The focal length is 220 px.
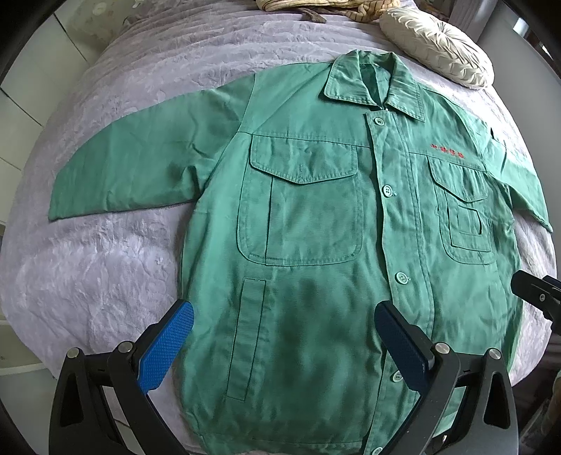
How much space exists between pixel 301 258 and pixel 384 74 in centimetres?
36.5

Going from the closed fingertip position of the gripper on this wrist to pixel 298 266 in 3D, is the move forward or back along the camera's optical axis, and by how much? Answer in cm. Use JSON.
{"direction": "forward", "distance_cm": 9.0}

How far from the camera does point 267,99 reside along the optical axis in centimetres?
28.0

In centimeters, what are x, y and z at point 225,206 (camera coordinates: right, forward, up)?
(-6.3, 23.9, 3.5)

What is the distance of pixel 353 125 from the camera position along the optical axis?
0.863 ft

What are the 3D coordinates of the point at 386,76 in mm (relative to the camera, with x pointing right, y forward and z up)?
(191, 277, 293)

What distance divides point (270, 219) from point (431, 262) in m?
0.198

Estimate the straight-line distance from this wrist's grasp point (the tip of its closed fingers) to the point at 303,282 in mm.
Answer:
87

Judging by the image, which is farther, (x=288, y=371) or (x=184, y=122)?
(x=184, y=122)

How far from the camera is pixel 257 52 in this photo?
1.063 ft

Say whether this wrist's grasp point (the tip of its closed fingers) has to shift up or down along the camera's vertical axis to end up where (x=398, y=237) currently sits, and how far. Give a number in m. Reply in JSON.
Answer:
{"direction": "up", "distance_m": 0.035}

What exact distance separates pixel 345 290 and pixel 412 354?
0.141 metres

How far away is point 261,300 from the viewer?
0.703ft

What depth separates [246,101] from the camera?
0.282 m

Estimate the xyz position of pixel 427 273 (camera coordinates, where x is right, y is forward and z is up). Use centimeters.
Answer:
(16.8, 20.7, -4.1)

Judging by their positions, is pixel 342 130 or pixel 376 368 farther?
pixel 342 130

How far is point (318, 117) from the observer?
26.6cm

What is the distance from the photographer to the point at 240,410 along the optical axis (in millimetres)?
177

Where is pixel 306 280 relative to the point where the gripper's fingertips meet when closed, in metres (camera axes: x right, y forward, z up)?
(0.026, 0.084, -0.008)

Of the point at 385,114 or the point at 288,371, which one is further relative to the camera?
the point at 385,114

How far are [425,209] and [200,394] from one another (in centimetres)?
35.2

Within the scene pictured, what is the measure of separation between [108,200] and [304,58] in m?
0.429

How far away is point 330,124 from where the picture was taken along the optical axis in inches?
10.39

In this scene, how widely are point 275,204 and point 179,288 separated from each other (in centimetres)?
15.0

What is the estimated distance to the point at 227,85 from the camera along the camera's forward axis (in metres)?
0.295
